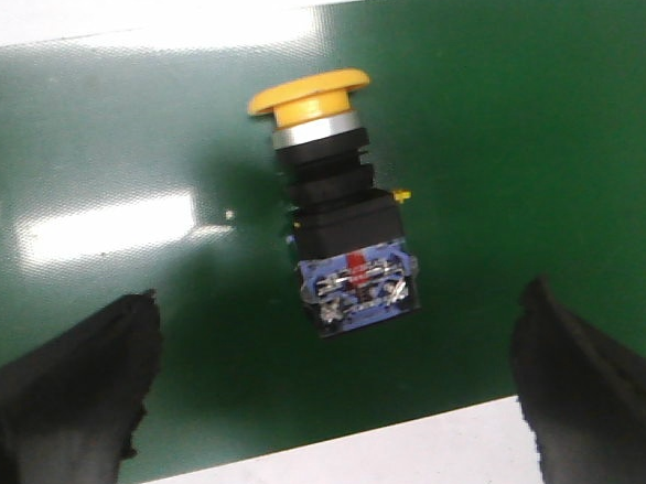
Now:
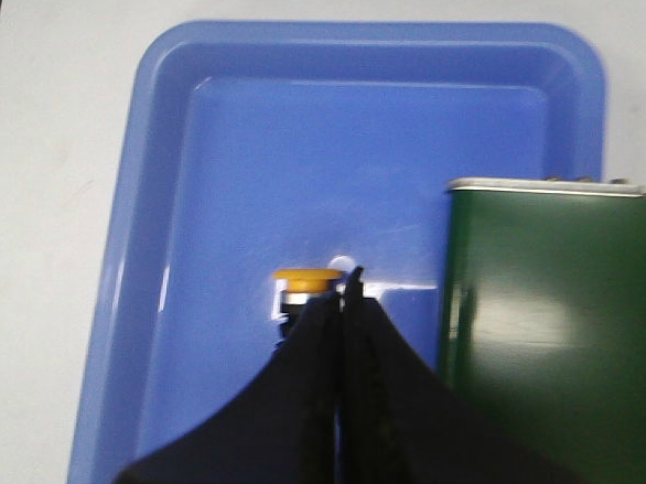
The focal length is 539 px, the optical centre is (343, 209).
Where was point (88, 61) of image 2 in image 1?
out of view
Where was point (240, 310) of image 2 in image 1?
out of view
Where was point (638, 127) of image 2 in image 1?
out of view
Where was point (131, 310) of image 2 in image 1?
out of view
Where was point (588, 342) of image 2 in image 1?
out of view
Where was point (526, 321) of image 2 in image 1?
out of view
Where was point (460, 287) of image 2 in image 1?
out of view
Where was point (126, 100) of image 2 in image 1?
out of view
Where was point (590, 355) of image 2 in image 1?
out of view
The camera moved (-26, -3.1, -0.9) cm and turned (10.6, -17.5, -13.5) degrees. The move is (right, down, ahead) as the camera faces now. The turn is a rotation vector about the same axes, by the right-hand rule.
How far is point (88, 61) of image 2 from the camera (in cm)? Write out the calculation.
In image 1: out of view, so can't triangulate
Depth by eye ≈ 35.2 cm
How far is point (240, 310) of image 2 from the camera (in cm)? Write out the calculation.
In image 1: out of view, so can't triangulate
Depth by eye ≈ 31.5 cm
